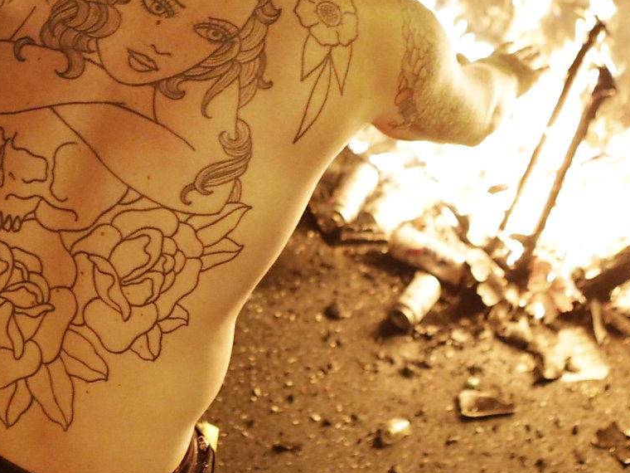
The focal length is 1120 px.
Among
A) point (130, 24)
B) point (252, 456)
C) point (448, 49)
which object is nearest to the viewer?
point (130, 24)

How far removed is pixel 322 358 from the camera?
4116 mm

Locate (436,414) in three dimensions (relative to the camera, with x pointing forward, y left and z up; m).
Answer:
(4.04, -0.42, -0.62)

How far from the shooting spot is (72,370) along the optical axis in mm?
2111

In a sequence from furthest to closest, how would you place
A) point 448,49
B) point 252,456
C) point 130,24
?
point 252,456 → point 448,49 → point 130,24

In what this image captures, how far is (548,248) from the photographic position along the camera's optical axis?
4.56 m

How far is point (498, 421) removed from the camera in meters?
4.07

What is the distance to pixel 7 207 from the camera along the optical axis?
2069mm

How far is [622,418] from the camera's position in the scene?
4185 mm

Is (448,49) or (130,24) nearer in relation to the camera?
(130,24)

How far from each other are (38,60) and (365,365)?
2.30 metres

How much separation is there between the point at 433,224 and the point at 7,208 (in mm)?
2726

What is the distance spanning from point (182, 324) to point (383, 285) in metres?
2.31

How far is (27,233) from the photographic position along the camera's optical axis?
2.07 meters

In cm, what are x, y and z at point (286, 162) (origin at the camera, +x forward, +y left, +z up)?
(219, 6, 15)

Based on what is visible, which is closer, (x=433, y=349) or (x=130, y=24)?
(x=130, y=24)

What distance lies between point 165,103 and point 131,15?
19cm

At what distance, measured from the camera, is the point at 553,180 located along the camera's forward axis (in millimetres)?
4593

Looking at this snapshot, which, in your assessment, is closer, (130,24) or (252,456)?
(130,24)

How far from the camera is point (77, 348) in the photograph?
2095 mm

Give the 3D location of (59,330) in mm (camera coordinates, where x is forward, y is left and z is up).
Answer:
(2092, 487, -179)

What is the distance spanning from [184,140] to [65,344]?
1.48ft

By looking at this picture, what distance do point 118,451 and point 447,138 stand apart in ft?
3.50
